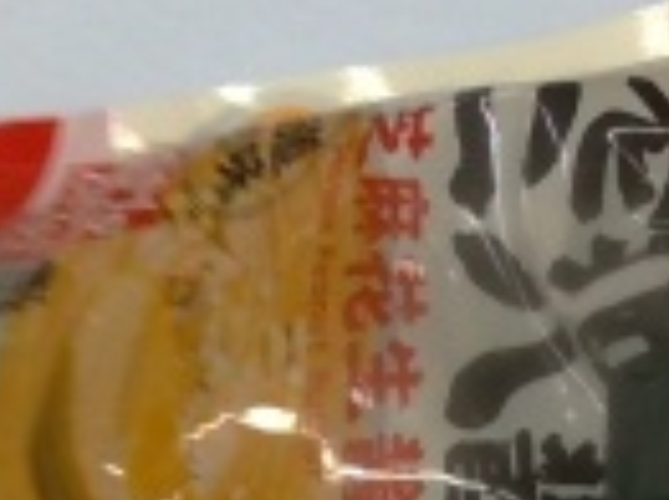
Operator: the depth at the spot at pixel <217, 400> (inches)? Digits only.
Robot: 5.1
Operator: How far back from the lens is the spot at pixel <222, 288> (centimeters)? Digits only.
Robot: 13.8
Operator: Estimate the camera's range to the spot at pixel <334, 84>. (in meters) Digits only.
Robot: 0.177
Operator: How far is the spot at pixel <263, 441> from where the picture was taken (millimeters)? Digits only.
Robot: 123
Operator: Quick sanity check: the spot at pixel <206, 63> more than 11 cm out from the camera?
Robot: yes
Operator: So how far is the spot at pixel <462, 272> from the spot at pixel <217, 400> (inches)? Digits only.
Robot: 1.4
